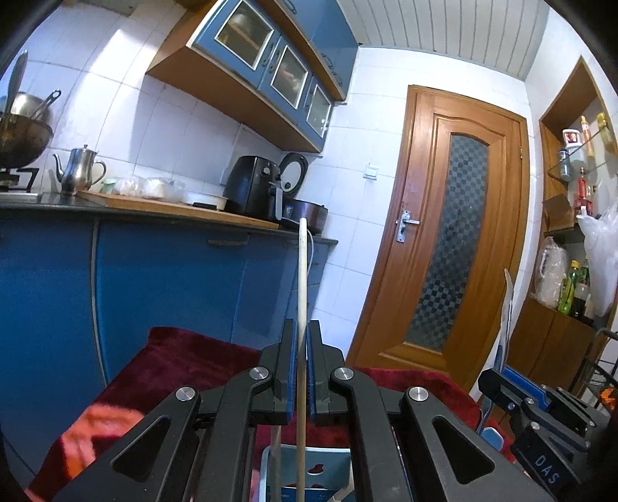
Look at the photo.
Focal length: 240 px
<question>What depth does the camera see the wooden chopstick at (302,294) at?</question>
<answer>Around 0.132 m.</answer>
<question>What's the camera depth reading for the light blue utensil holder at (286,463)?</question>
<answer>Around 0.106 m.</answer>
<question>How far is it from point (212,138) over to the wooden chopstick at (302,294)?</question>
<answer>Around 1.174 m.</answer>
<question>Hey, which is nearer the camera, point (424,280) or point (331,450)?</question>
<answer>Point (331,450).</answer>
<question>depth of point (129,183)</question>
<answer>Around 0.570 m.</answer>
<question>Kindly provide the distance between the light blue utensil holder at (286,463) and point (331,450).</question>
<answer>Around 0.030 m.</answer>
